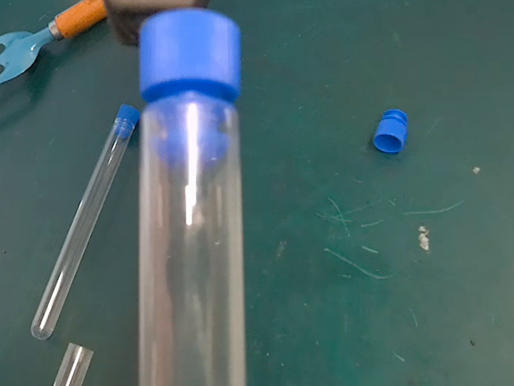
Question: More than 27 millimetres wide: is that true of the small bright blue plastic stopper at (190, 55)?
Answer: No.

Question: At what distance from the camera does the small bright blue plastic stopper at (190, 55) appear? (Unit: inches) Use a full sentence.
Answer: Seen from the camera, the small bright blue plastic stopper at (190, 55) lies at a depth of 2.8 inches.

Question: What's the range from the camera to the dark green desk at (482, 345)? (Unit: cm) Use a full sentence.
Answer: The dark green desk at (482, 345) appears at a camera distance of 20.4 centimetres.

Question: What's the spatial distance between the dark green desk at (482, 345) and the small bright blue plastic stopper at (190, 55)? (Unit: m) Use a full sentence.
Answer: Taking depth into account, the dark green desk at (482, 345) and the small bright blue plastic stopper at (190, 55) are 0.203 metres apart.

